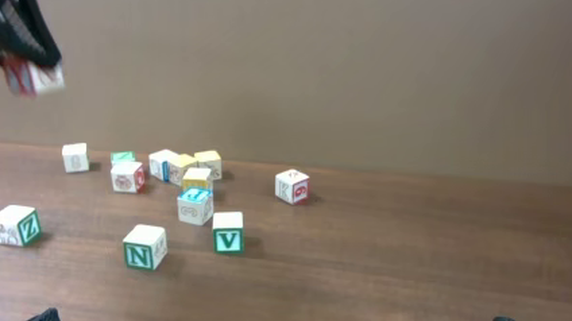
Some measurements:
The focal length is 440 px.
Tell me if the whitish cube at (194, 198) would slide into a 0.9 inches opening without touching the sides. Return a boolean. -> false
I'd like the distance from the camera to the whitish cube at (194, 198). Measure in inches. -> roughly 19.0 inches
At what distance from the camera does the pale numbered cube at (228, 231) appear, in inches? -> roughly 17.0 inches
